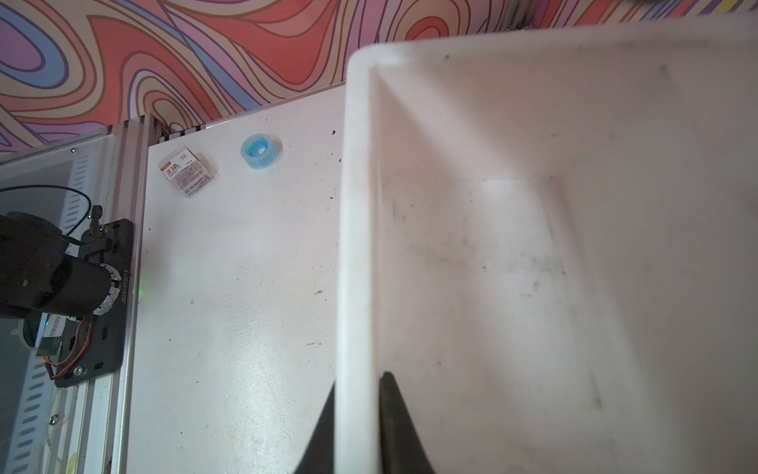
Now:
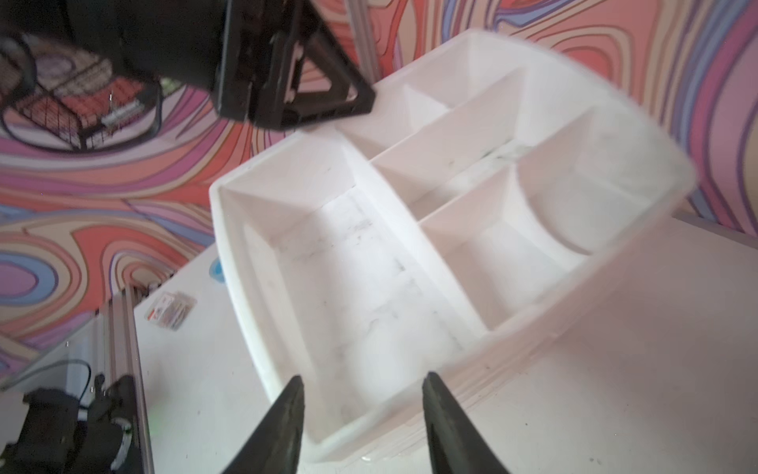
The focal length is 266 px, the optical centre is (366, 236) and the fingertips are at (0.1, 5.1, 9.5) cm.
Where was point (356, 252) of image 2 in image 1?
[521, 309]
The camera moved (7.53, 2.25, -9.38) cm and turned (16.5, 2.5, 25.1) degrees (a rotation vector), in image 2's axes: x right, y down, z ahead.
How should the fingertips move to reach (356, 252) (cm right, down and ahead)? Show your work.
Same point in image 1: (521, 309)
Lens distortion: small
With the camera's turn undone = (521, 309) rotated by (-16.5, -2.5, -25.1) degrees = (553, 315)
Disparity in x = 553 - 356 = 197 px
Pixels from centre = 553 - 366 = 187 px
Depth = (focal length * move right - pixels from centre * move ahead) / disparity = (266 * 7.53 - 187 * (-9.38)) / 197 = (2002.98 - (-1754.06)) / 197 = 3757.04 / 197 = 19.1 cm
Right of the camera = (x - centre x) * depth / focal length = (356 - 366) * 19.1 / 266 = -0.7 cm
Down from the camera = (y - centre y) * depth / focal length = (252 - 236) * 19.1 / 266 = 1.1 cm
From the fingertips = (right, down, depth) - fingertips = (-0.7, 1.1, 19.1) - (0.1, 5.1, 9.5) = (-0.8, -4.0, 9.6) cm
Would the fingertips close on that exact spot? no
